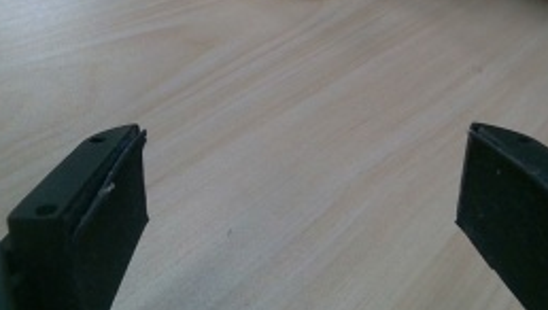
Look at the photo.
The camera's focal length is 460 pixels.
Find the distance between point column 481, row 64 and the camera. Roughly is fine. 10in
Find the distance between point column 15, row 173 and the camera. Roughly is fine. 6in
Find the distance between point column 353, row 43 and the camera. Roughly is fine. 10in
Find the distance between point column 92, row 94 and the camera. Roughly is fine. 7in
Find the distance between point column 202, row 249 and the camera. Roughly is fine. 6in
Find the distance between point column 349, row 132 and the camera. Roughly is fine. 8in
